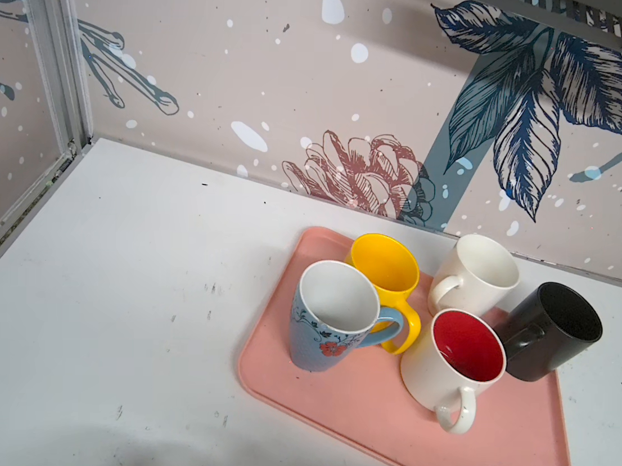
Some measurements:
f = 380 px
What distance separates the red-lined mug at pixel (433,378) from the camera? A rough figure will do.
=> 40 centimetres
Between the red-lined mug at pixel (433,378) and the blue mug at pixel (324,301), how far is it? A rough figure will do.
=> 14 centimetres
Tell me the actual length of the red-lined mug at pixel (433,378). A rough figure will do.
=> 11 centimetres
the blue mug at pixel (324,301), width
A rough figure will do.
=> 10 centimetres
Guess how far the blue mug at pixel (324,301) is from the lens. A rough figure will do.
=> 42 centimetres
